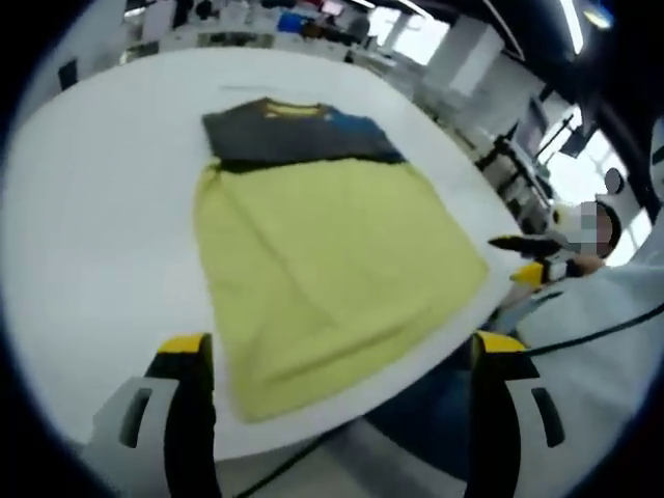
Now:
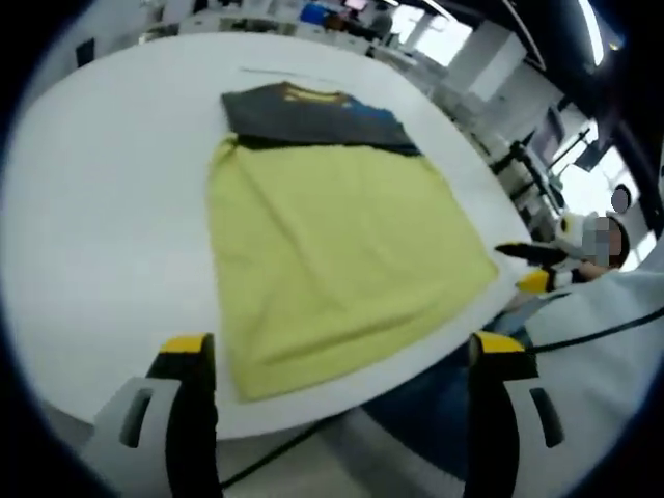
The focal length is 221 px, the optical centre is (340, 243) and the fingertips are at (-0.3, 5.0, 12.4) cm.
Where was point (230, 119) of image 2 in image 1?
[212, 143]
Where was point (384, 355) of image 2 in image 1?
[381, 366]
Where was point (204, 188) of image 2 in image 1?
[192, 215]
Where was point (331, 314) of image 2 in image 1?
[325, 332]
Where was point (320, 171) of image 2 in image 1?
[305, 190]
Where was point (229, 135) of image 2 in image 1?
[213, 160]
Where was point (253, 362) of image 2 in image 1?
[253, 384]
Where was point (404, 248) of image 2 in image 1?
[393, 259]
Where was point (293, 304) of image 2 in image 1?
[287, 325]
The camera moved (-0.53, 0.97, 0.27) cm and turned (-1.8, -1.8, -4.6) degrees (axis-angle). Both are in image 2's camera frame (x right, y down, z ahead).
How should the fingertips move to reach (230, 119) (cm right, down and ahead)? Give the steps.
In image 1: (212, 143)
Lens distortion: too large to triangulate
Depth ≈ 22.2 cm
Right of the camera ≈ -13.8 cm
Down from the camera ≈ -15.6 cm
From the fingertips = (right, down, depth) - fingertips = (-13.8, -15.6, 22.2) - (-0.3, 5.0, 12.4) = (-13.5, -20.6, 9.8) cm
If I closed now, would that point be between the fingertips? no
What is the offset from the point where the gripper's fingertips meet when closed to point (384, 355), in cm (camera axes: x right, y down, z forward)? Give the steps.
In image 1: (381, 366)
Lens distortion: too large to triangulate
Depth ≈ 17.0 cm
Right of the camera ≈ 3.8 cm
Down from the camera ≈ 9.6 cm
From the fingertips = (right, down, depth) - fingertips = (3.8, 9.6, 17.0) - (-0.3, 5.0, 12.4) = (4.1, 4.6, 4.6) cm
If I closed now, would that point be between the fingertips? no
